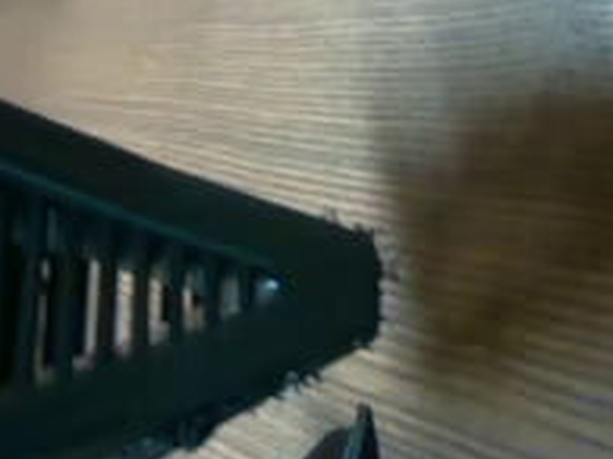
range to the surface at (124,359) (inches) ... 5.7
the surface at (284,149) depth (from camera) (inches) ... 10.2
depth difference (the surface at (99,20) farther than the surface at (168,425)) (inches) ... 10.3
